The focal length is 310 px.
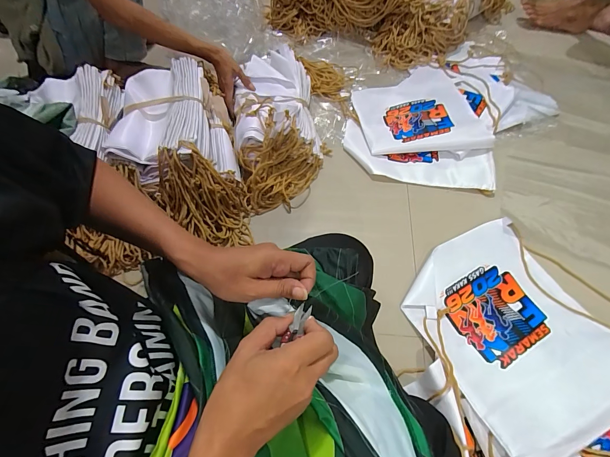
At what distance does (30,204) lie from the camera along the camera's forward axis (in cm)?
24.1

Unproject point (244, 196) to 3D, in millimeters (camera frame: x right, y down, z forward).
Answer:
(-147, -78, 758)

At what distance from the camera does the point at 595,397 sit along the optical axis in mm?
497

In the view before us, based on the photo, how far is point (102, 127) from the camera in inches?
28.51

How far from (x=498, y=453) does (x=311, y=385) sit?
0.415m

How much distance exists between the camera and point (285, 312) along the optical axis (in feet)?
1.196

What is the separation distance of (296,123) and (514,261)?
0.577m

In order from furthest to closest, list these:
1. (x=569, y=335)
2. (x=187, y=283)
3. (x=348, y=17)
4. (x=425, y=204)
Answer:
(x=348, y=17)
(x=425, y=204)
(x=569, y=335)
(x=187, y=283)

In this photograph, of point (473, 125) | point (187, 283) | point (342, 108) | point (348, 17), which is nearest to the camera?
point (187, 283)

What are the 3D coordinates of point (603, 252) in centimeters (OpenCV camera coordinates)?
(65.3, 5.4, 68.7)

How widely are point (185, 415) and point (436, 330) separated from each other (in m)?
0.475

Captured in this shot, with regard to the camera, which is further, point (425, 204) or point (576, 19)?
point (576, 19)

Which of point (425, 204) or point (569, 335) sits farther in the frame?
point (425, 204)

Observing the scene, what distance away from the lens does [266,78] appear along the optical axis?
858 millimetres

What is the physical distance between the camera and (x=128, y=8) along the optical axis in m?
0.703

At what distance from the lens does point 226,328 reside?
1.330 ft

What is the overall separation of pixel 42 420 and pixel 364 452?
0.335 metres

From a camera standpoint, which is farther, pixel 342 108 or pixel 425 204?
pixel 342 108

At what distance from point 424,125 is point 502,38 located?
52.7cm

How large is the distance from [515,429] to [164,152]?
0.800 meters

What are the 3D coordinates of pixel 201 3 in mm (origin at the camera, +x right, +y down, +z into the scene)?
(-364, -790, 1099)

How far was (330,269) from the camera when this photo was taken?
528mm

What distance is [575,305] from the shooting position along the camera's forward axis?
2.061 ft
